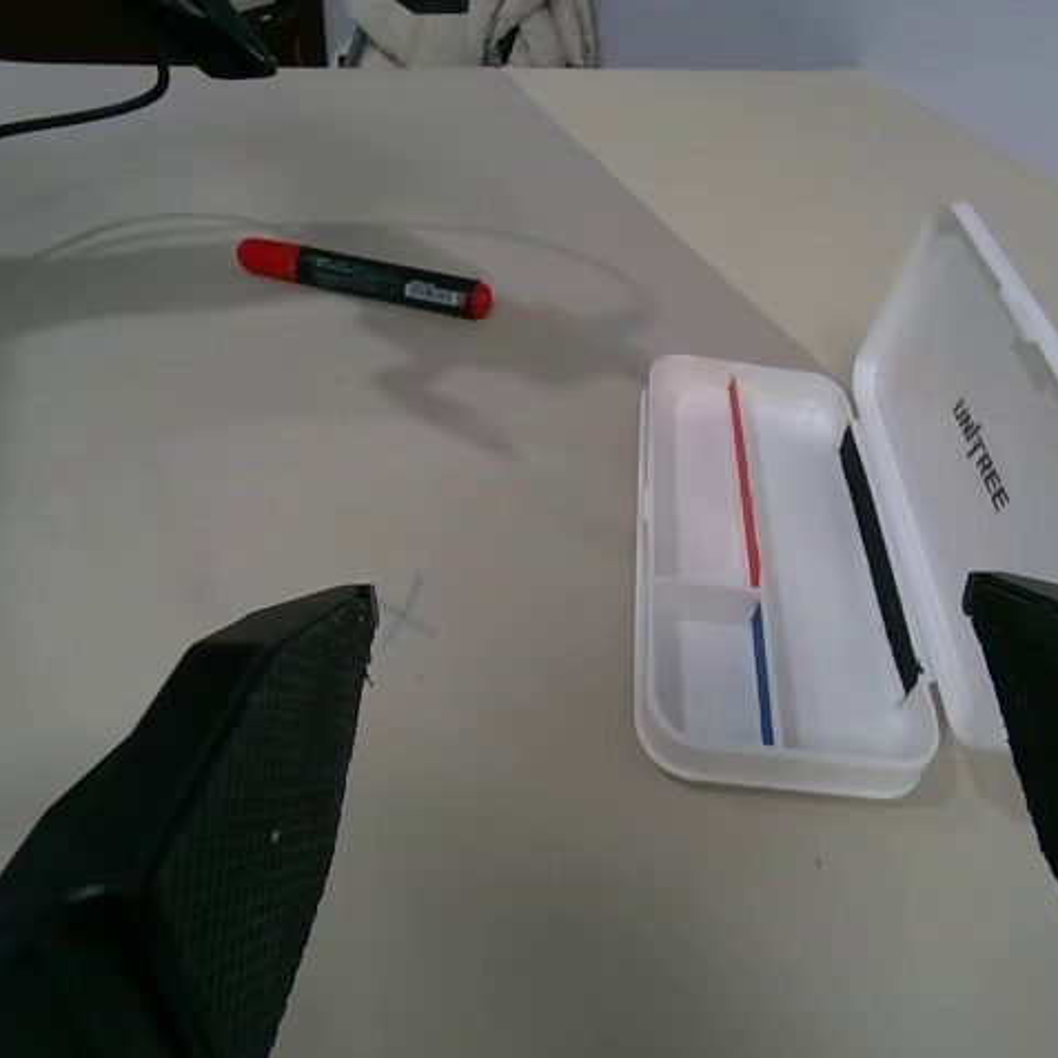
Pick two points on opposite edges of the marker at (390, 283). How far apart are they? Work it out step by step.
Actual size: about 12.2 cm
Endpoints: (237, 253), (492, 303)
Size in the image = sqrt((492 - 237)^2 + (303 - 253)^2) = 260 px
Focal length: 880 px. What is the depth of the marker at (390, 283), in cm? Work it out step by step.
Depth = focal length * actual size / size in the image = 880 * 12.2 / 260 = 41.3 cm
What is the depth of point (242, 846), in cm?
6.6
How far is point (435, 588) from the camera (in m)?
0.275
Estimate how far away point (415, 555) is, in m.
0.285
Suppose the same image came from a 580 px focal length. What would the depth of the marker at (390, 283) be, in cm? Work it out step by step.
Depth = focal length * actual size / size in the image = 580 * 12.2 / 260 = 27.2 cm
